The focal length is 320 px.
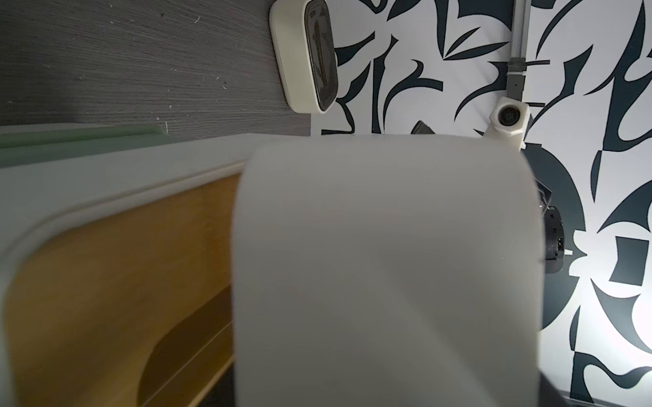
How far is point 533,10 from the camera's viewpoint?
1.917 ft

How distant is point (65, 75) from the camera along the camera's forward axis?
0.307 m

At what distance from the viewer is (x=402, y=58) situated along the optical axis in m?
0.712

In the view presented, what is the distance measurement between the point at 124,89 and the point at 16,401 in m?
0.341

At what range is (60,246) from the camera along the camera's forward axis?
83 mm

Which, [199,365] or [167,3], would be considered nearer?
[199,365]

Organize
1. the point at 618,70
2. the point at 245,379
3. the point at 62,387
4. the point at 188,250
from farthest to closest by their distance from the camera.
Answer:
the point at 618,70, the point at 188,250, the point at 62,387, the point at 245,379

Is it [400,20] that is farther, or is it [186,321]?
[400,20]

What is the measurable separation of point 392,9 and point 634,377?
3.072 feet

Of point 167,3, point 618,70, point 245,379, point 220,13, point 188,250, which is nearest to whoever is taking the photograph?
point 245,379

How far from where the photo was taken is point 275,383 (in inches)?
2.63

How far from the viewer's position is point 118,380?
0.104 m

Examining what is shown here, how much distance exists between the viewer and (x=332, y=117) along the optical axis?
0.813 meters

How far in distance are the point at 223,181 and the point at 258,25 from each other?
489 mm

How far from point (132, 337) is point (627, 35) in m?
0.850

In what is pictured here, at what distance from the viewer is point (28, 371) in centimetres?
8.2

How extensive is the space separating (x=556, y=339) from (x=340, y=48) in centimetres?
81.5

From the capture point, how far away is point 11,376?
8.0 cm

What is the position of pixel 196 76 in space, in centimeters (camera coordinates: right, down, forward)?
(-16.4, -15.6, 43.4)

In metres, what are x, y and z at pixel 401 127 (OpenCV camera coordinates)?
(0.185, -0.173, 0.748)

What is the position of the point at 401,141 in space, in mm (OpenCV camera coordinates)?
(18, -13, 71)

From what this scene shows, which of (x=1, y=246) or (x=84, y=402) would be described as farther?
(x=84, y=402)

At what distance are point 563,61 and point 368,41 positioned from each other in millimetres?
432
